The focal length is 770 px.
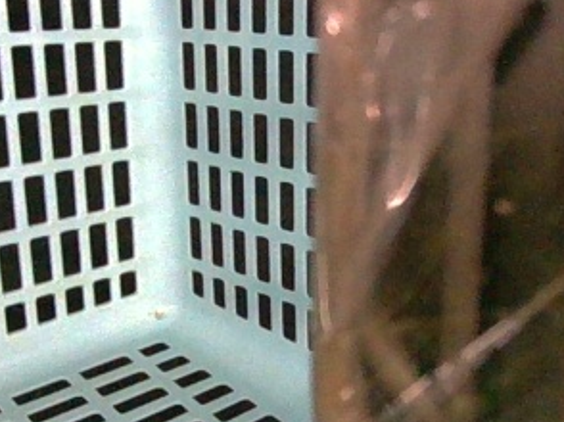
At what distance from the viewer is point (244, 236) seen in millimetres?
331

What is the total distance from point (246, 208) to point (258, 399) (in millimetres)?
79

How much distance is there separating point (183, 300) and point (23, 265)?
0.074 metres

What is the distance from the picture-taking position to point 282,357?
327mm

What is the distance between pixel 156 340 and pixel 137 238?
0.157 feet

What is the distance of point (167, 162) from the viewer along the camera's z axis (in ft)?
1.158

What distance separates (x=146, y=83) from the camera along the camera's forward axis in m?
0.341

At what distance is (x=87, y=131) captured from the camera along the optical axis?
0.336 m

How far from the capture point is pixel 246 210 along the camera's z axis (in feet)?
1.068

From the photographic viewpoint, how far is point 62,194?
0.336m

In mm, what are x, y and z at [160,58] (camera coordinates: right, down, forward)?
(-52, -67, 338)

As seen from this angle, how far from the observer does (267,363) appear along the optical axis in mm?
332

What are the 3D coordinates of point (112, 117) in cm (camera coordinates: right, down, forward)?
(-7.3, -4.1, 34.0)

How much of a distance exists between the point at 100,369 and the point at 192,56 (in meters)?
0.141

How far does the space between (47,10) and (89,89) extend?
0.036 metres

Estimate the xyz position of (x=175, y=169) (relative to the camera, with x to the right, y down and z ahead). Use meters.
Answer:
(-0.047, -0.019, 0.353)

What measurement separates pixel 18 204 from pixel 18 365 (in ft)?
0.229

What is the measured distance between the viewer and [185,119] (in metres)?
0.343
